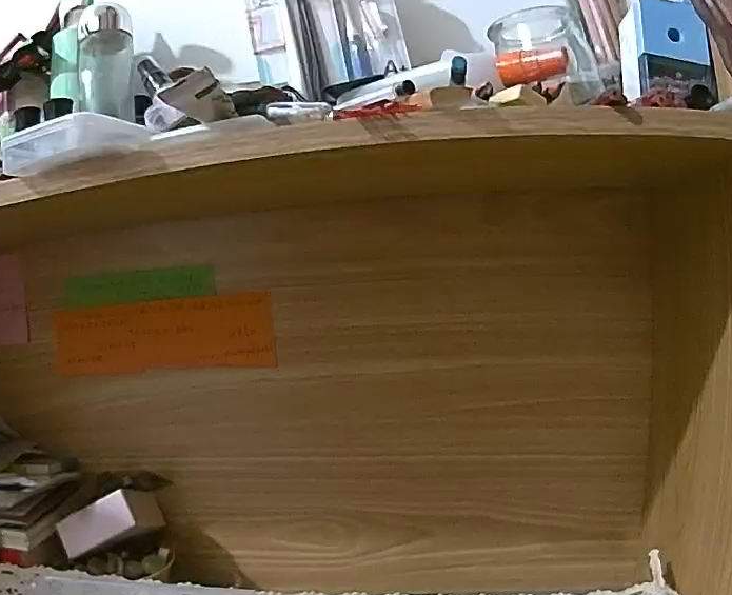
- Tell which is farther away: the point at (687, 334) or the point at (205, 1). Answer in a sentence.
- The point at (205, 1) is the more distant one.
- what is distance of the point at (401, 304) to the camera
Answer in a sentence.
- The point at (401, 304) sits about 0.529 m away.
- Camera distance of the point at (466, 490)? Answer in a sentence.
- It's roughly 0.528 m from the lens.
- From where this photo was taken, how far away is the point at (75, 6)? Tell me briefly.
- Roughly 0.480 m.
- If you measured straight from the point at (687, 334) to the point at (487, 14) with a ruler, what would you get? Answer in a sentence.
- I'd say 0.315 m.
